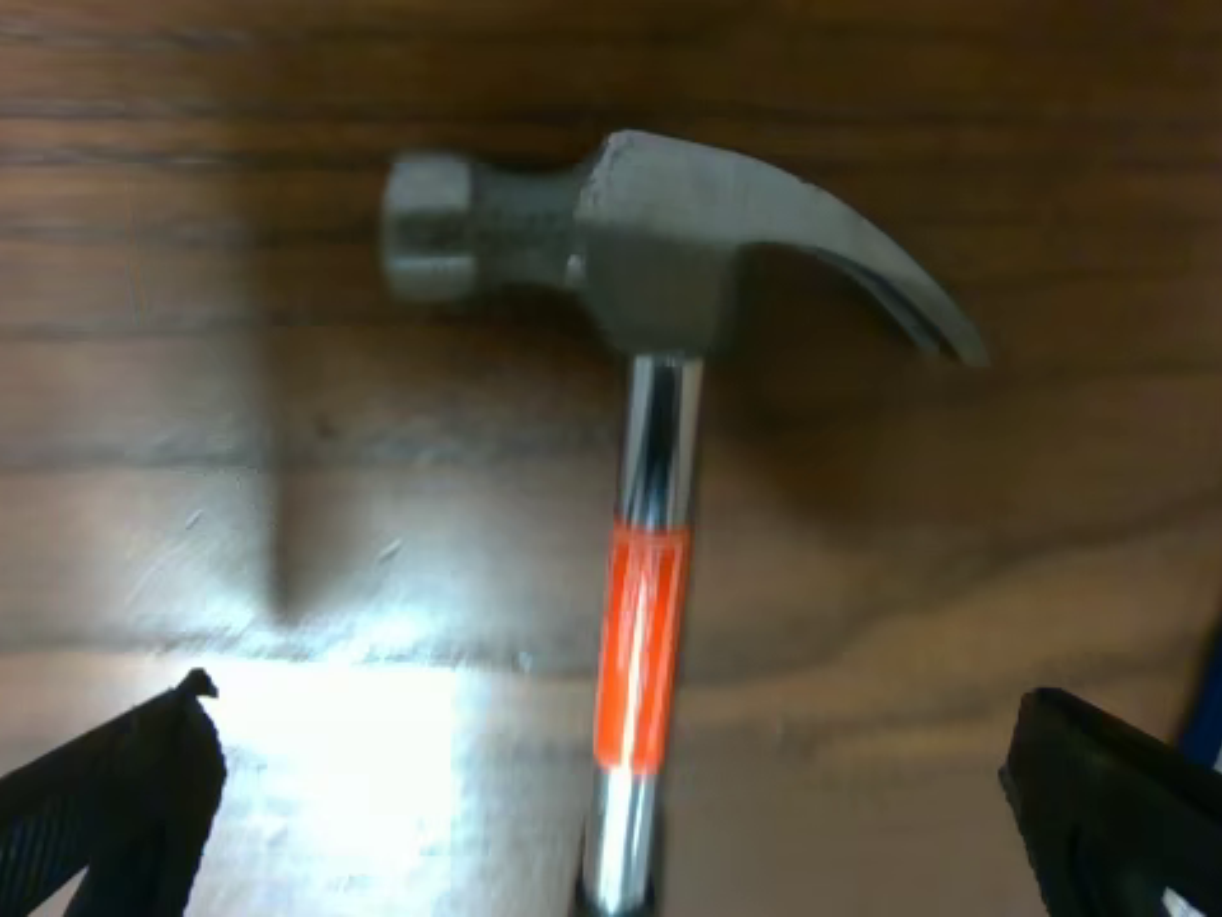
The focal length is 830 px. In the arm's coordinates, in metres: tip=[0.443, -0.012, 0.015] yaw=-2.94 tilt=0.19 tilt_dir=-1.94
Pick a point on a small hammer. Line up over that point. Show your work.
Small hammer: pixel (627, 230)
Spot straight below the gripper: (595, 699)
Error right in the picture ~ 0.004 m
Error up in the picture ~ 0.058 m
Picture right, in the arm's axes = (cos(yaw), sin(yaw)) = (cos(-2.94), sin(-2.94)) = (-0.980, -0.200)
Picture up, in the arm's axes = (-sin(yaw), cos(yaw)) = (0.200, -0.980)
Move = error right * picture right + error up * picture up = 0.004 * (-0.980, -0.200) + 0.058 * (0.200, -0.980) = (0.008, -0.058) m
Goal = tip + move = (0.443, -0.012) + (0.008, -0.058) = (0.451, -0.070) m
Distance to move = sqrt(0.008**2 + (-0.058)**2) = 0.059 m
Already lined up (within 0.02 m)? 0.059 >= 0.02, so no
